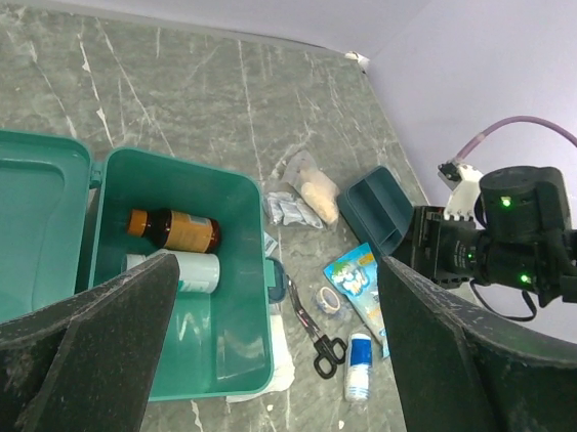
Is the white bottle seen at <360, 351> within a radius of 50 cm around the gripper fingertips?

yes

distance from camera to the brown bottle seen at <175, 230>?

44.3 cm

can u tell if the brown bottle seen at <175, 230> is left or right of gripper

left

